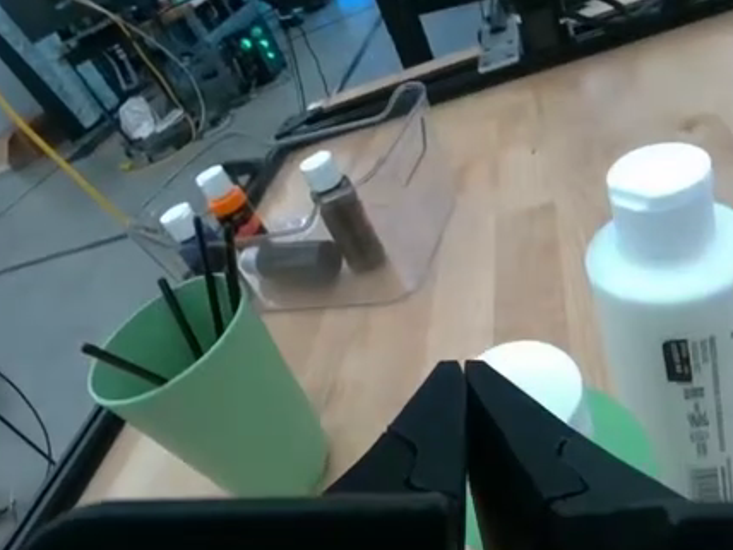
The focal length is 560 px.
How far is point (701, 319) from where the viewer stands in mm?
148

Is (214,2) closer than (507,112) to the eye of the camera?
No

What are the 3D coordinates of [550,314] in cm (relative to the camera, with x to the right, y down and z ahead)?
(11.8, 2.5, 34.6)

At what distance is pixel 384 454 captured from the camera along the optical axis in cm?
6.7

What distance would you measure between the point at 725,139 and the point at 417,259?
25.2 centimetres

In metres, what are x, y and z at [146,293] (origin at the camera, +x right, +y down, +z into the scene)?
(-1.010, 0.088, 2.635)

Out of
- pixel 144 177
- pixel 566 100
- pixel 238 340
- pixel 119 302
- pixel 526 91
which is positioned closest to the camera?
pixel 238 340

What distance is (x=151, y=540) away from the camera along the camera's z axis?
3.7 cm

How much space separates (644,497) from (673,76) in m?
0.565

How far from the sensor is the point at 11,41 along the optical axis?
4.340m

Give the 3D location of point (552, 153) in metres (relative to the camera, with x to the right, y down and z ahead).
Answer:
(0.169, -0.110, 0.494)

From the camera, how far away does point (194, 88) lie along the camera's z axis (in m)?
4.360

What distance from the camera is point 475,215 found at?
470mm

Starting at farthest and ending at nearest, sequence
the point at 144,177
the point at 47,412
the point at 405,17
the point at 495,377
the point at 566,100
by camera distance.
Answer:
the point at 144,177, the point at 47,412, the point at 405,17, the point at 566,100, the point at 495,377

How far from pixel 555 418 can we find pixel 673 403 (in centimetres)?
12.0

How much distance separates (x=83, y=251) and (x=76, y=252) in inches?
2.33

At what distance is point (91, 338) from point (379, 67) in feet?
7.221

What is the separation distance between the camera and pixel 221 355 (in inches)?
10.06

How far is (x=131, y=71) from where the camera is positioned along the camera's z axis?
4.346 metres

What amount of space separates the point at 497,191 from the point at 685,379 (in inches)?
13.36

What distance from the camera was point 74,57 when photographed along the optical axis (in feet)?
13.517

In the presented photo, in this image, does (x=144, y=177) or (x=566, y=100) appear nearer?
(x=566, y=100)
